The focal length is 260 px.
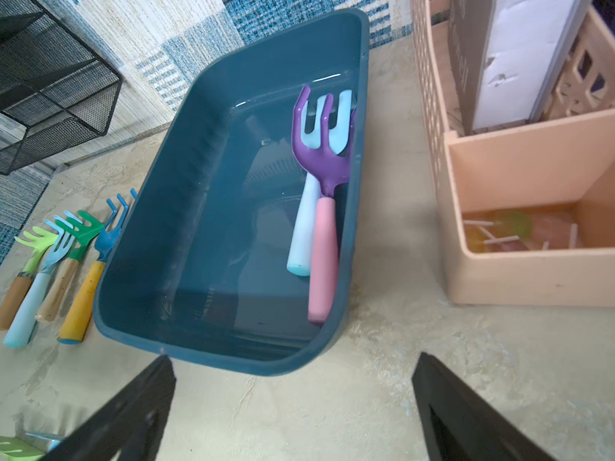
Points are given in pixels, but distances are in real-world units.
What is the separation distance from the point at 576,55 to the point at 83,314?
533mm

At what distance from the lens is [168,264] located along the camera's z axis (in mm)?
295

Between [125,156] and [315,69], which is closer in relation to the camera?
[315,69]

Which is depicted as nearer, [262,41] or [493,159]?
[493,159]

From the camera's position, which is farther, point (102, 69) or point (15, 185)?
point (15, 185)

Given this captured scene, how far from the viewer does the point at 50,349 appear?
1.136 ft

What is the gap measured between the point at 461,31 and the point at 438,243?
0.609 ft

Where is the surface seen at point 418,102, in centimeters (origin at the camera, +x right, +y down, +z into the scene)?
(12.3, -13.4, 29.5)

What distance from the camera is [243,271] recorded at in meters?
0.274

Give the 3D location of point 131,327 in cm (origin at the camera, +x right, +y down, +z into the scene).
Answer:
(-16.6, 8.5, 23.6)

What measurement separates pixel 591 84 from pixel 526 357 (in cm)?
15.9

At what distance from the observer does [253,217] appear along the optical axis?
302 mm

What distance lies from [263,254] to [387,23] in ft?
1.130

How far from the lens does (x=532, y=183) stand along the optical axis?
0.556 feet

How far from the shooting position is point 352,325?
0.716 feet

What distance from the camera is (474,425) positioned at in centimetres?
7.0

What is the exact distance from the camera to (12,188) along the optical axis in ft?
1.906
